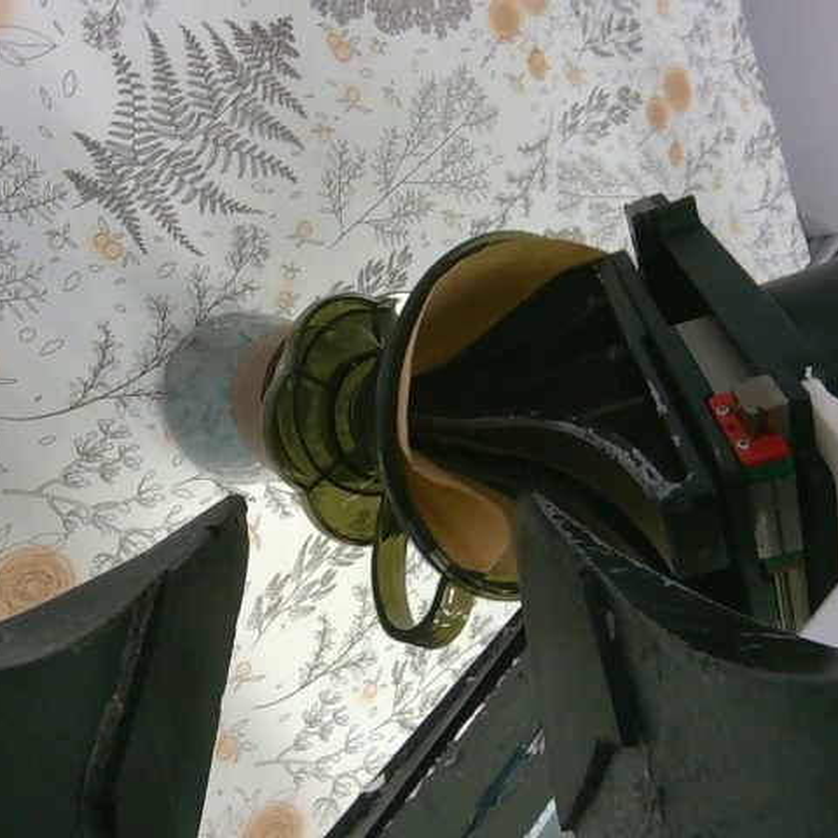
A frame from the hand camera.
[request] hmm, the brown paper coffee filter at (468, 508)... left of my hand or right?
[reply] right
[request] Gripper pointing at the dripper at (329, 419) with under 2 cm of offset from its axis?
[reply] nope
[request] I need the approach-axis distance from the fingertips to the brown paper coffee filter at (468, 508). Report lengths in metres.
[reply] 0.020 m
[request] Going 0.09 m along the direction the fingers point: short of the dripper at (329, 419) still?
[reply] nope
